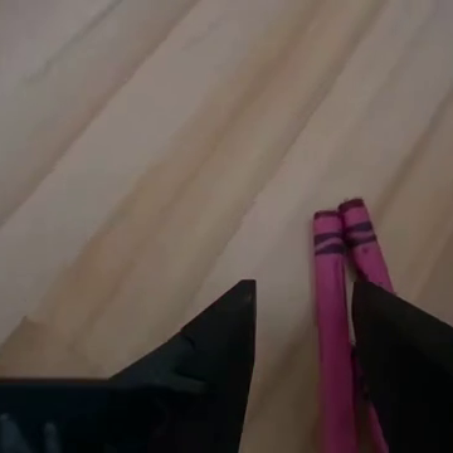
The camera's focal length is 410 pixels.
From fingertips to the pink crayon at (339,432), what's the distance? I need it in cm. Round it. 4
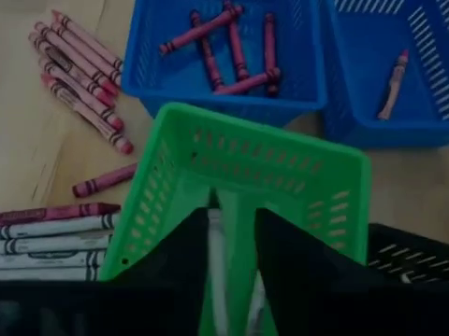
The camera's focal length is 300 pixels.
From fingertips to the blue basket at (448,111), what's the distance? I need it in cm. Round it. 21
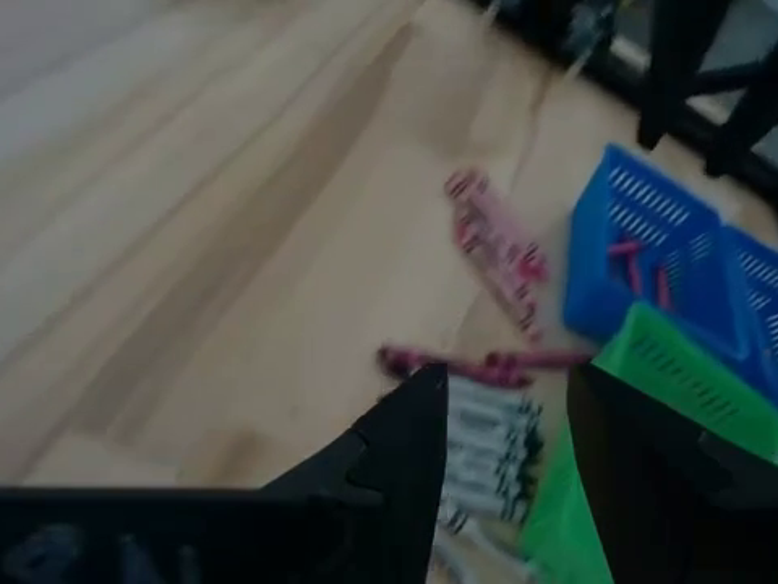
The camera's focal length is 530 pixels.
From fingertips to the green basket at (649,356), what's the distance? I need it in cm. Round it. 22
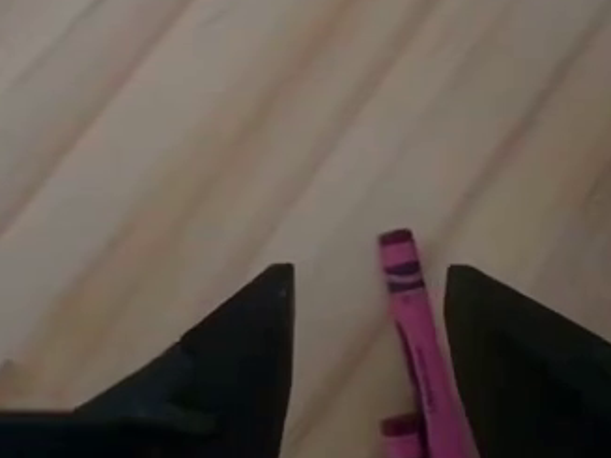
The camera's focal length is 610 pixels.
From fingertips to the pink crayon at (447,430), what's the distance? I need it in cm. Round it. 4
